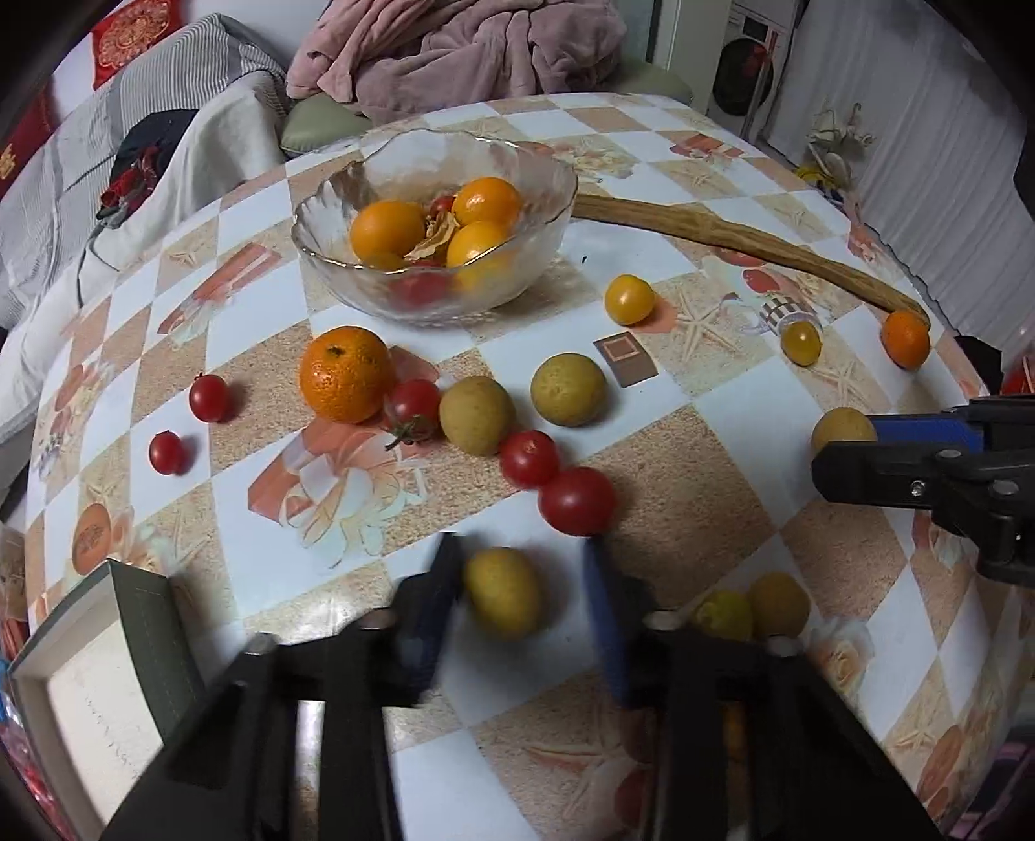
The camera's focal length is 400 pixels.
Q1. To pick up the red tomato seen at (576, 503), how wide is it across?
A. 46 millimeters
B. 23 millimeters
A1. B

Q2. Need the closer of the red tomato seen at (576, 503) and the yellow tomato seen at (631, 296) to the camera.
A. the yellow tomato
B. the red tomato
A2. B

